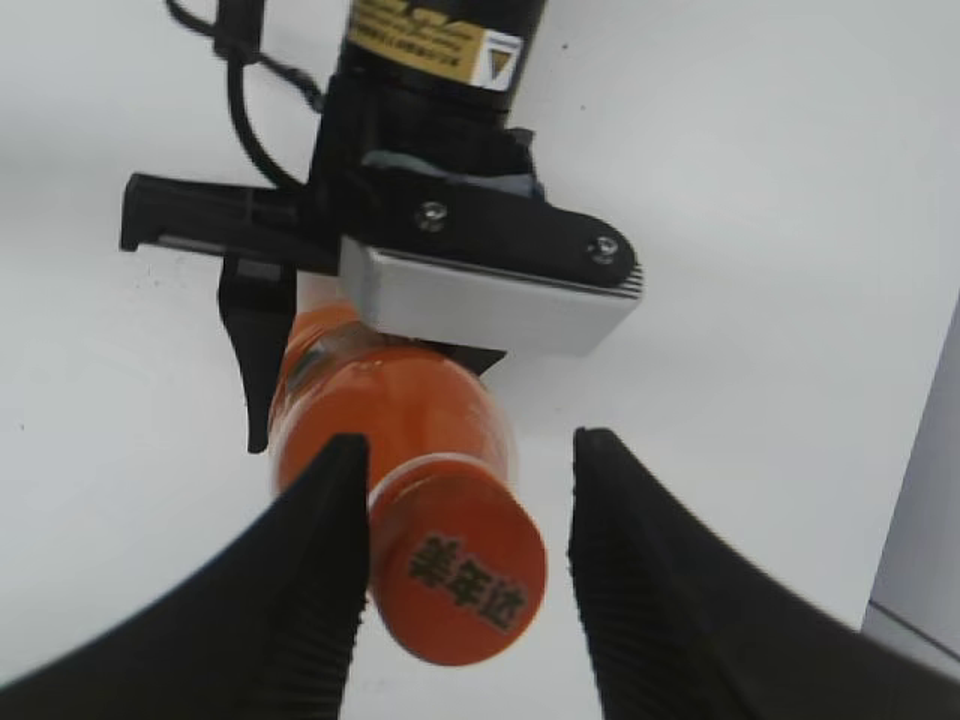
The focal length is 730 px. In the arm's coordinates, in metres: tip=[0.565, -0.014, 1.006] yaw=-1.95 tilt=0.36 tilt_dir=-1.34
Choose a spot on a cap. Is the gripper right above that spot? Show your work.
Cap: at (458, 582)
Going straight down, the gripper lands at: (474, 485)
Error right in the picture ≈ -0.005 m
Error up in the picture ≈ -0.015 m
Picture right, in the arm's axes = (cos(yaw), sin(yaw)) = (cos(-1.95), sin(-1.95)) = (-0.370, -0.929)
Picture up, in the arm's axes = (-sin(yaw), cos(yaw)) = (0.929, -0.370)
Move = error right * picture right + error up * picture up = -0.005 * (-0.370, -0.929) + (-0.015) * (0.929, -0.370) = (-0.012, 0.010) m
Goal = tip + move = (0.565, -0.014) + (-0.012, 0.010) = (0.553, -0.004) m
Distance to move = sqrt((-0.012)^2 + 0.010^2) = 0.016 m
Lined up (within 0.02 m)? 0.016 < 0.02, so yes
